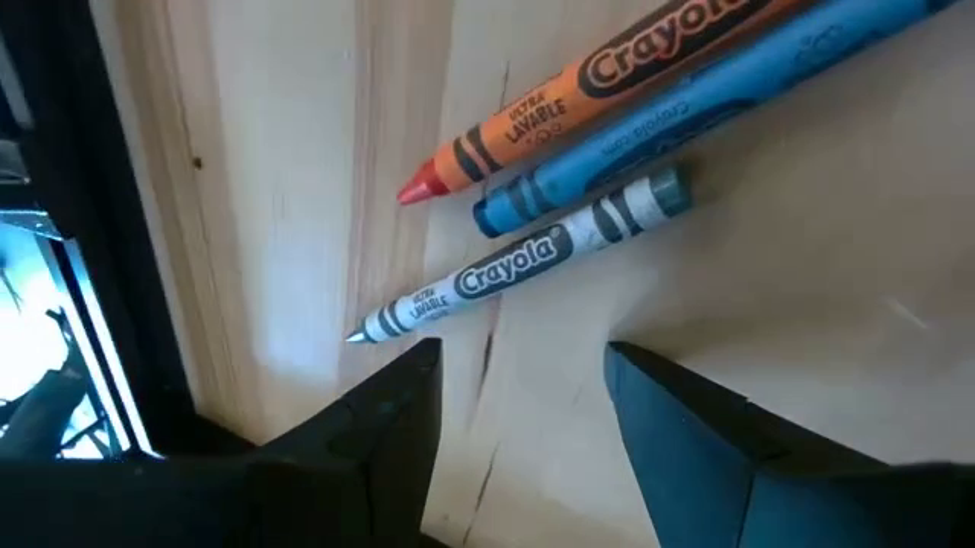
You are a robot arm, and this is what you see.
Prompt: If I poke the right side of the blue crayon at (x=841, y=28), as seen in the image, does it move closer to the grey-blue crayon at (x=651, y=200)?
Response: yes

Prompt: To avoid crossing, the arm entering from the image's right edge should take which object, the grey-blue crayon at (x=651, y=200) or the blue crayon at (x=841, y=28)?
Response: the blue crayon

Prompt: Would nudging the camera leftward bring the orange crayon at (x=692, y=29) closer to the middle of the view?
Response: no

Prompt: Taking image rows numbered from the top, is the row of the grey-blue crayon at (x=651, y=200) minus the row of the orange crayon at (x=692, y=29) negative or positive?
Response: positive

